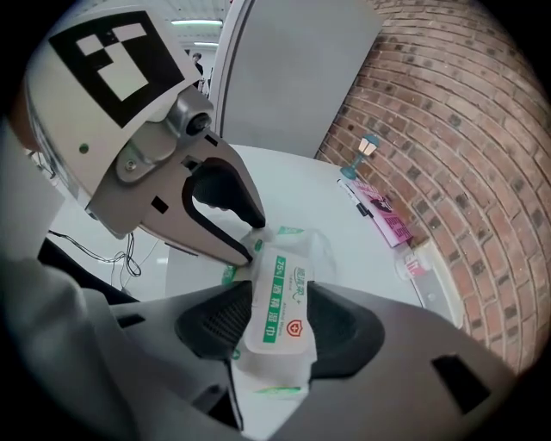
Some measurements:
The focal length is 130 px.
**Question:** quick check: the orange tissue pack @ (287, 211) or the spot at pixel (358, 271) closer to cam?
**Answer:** I don't see the orange tissue pack anywhere in the frame.

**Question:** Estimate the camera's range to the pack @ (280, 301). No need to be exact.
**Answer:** About 11 cm from the camera.

